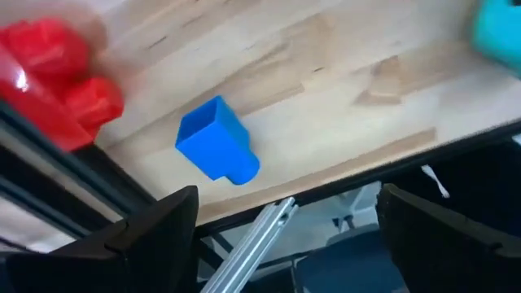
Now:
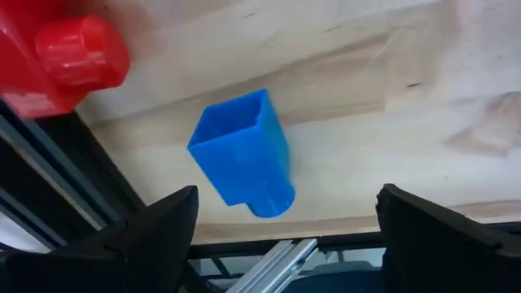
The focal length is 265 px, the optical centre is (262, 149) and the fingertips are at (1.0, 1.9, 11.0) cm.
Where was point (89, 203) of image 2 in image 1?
[112, 202]
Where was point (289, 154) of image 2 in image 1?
[248, 136]
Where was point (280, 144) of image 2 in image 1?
[240, 130]
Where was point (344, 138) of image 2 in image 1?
[284, 116]
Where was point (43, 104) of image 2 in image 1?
[75, 140]
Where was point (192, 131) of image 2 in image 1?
[176, 135]
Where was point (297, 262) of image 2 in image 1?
[281, 217]
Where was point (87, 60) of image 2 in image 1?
[98, 105]
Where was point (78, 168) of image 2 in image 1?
[103, 180]
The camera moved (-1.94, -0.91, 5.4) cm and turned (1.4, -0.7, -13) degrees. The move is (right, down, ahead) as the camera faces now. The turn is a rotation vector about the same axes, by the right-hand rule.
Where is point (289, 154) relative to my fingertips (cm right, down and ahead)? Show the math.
Match in image 1: (248, 136)
Lens distortion: small
Without the rotation = (248, 136) rotated by (-1.4, 0.7, 13) degrees = (254, 140)
Disparity in x = 254 - 289 = -35 px
Pixels from centre = 254 - 262 = -8 px
Depth = (focal length * move right - pixels from centre * move ahead) / disparity = (265 * (-1.94) - (-8) * 5.4) / (-35) = (-514.1 - (-43.2)) / (-35) = -470.9 / (-35) = 13.5 cm
Right of the camera = (x - centre x) * depth / focal length = (289 - 262) * 13.5 / 265 = 1.4 cm
Down from the camera = (y - centre y) * depth / focal length = (154 - 149) * 13.5 / 265 = 0.3 cm
Offset = (right, down, depth) - fingertips = (1.4, 0.3, 13.5) - (1.0, 1.9, 11.0) = (0.4, -1.6, 2.5) cm
Would the fingertips close on that exact spot? no
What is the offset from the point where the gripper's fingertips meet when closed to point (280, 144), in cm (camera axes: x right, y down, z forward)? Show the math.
Match in image 1: (240, 130)
Lens distortion: small
Without the rotation = (240, 130) rotated by (-1.4, 0.7, 13) degrees = (247, 132)
Disparity in x = 247 - 280 = -33 px
Pixels from centre = 247 - 262 = -15 px
Depth = (focal length * move right - pixels from centre * move ahead) / disparity = (265 * (-1.94) - (-15) * 5.4) / (-33) = (-514.1 - (-81)) / (-33) = -433.1 / (-33) = 13.1 cm
Right of the camera = (x - centre x) * depth / focal length = (280 - 262) * 13.1 / 265 = 0.9 cm
Down from the camera = (y - centre y) * depth / focal length = (144 - 149) * 13.1 / 265 = -0.2 cm
Offset = (right, down, depth) - fingertips = (0.9, -0.2, 13.1) - (1.0, 1.9, 11.0) = (-0.1, -2.1, 2.1) cm
Would the fingertips close on that exact spot? no
